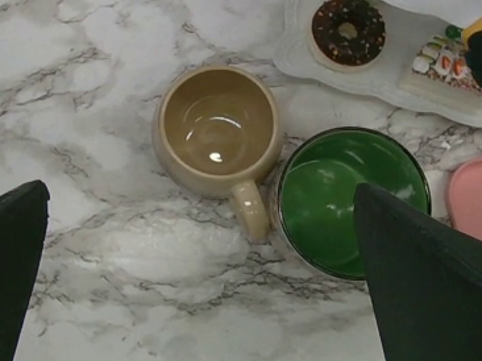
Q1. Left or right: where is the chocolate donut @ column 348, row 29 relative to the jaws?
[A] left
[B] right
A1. [B] right

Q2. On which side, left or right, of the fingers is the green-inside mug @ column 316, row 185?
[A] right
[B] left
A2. [A] right

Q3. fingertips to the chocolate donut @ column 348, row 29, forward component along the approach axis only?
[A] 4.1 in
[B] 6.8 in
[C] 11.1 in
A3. [C] 11.1 in

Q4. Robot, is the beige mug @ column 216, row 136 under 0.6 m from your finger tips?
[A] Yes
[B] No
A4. [A] Yes

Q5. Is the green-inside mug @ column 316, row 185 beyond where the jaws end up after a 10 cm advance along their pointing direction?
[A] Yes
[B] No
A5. [A] Yes

